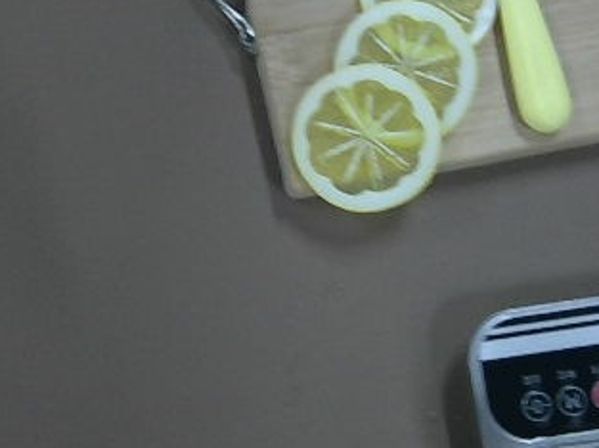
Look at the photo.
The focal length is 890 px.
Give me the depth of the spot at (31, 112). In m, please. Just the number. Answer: 0.37
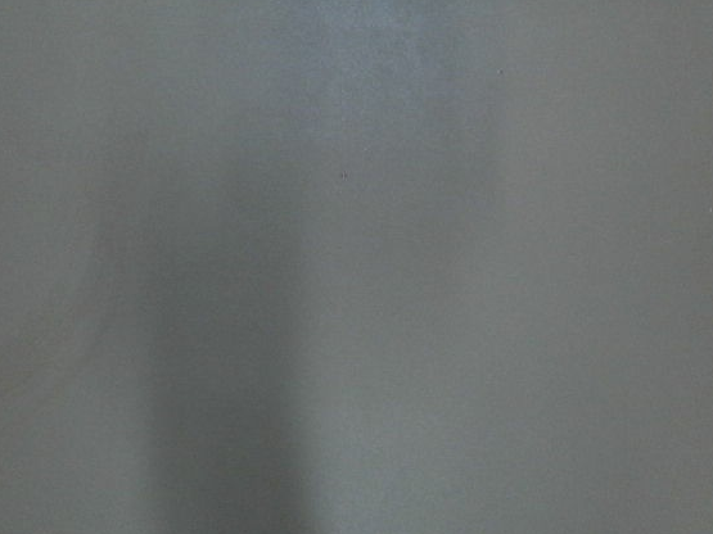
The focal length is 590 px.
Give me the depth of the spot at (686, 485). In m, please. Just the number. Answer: 0.37
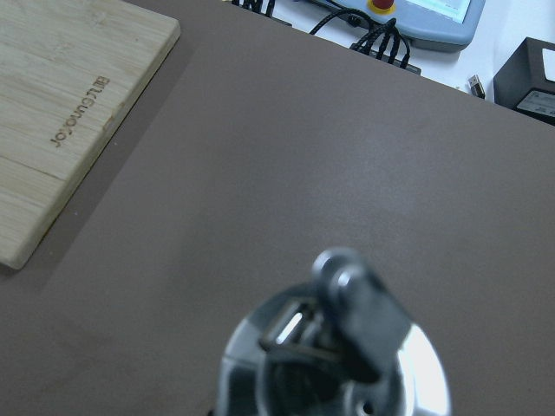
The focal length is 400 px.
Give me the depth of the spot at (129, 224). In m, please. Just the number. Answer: 0.28
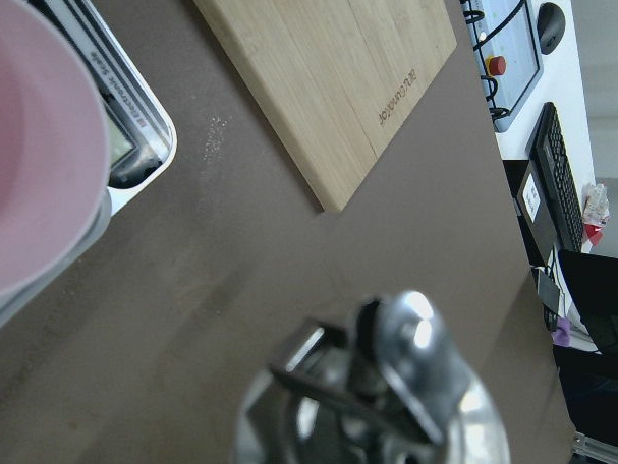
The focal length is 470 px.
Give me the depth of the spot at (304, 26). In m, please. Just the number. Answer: 0.32
